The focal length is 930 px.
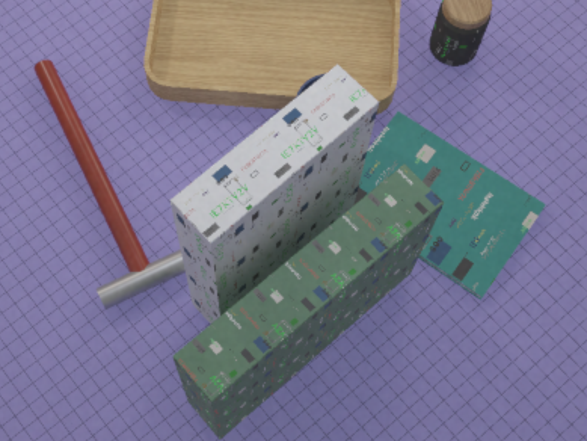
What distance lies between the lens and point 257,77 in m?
1.178

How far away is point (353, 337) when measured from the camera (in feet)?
3.476

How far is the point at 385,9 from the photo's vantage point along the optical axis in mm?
1223

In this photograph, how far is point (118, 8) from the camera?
121.4 cm

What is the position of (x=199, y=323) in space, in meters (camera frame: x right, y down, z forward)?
(-0.106, 0.118, 1.059)

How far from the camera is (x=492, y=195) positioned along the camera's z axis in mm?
1120

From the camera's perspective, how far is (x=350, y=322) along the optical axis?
1.044m

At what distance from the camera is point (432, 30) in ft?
3.874

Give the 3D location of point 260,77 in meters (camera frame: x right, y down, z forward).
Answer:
(-0.042, -0.180, 1.178)

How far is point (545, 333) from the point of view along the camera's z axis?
1.070 m

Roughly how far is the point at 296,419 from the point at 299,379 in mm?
43

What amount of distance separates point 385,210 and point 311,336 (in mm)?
147

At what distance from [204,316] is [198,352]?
0.742ft

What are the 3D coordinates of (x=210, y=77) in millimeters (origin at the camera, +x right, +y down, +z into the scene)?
(-105, -181, 1176)

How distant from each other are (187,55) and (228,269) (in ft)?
1.365

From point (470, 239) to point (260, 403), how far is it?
0.310m

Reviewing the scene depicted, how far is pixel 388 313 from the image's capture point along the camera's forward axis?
107.2cm
